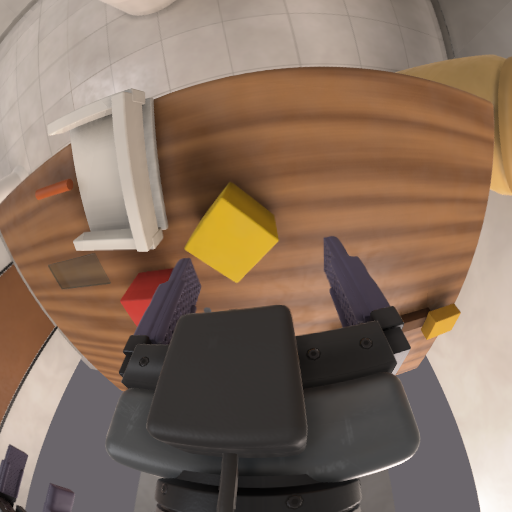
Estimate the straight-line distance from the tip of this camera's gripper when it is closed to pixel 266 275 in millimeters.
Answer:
142

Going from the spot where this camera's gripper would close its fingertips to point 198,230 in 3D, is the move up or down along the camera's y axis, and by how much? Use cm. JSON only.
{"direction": "up", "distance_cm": 2.9}

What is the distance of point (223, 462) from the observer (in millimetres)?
30

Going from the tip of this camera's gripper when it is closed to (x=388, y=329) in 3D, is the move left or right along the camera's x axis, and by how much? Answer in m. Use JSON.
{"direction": "right", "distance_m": 0.051}

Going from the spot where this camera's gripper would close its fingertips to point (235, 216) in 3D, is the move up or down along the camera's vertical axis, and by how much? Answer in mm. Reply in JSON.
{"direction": "up", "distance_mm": 39}

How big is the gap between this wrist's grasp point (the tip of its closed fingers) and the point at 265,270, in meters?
0.137

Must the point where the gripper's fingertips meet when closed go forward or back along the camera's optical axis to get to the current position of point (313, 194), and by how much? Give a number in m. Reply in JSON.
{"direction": "forward", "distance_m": 0.081}

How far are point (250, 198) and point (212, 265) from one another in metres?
0.083

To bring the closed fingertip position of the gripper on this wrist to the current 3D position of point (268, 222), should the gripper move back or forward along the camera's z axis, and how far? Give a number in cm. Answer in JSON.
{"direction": "forward", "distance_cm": 5.6}

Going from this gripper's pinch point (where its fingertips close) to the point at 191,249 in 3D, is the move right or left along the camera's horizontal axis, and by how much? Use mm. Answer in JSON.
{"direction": "left", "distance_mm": 63}

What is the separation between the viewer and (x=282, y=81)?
0.174m

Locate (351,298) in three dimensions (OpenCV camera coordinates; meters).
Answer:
(0.044, 0.020, 0.094)

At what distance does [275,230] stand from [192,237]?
7.9 centimetres

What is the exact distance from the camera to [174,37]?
60.8cm

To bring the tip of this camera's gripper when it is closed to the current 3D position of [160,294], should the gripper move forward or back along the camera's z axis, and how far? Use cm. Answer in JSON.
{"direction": "back", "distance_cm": 3.8}

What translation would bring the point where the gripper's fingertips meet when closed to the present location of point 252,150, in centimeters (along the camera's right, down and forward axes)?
(-0.5, -11.7, 5.7)

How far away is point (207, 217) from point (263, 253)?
0.061 meters

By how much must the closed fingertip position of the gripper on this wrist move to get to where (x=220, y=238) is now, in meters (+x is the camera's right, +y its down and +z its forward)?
(-0.034, -0.021, 0.039)

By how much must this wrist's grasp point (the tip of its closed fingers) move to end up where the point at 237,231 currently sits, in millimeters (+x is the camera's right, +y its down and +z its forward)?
(-18, -27, 35)

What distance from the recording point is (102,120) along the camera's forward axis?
0.587 ft
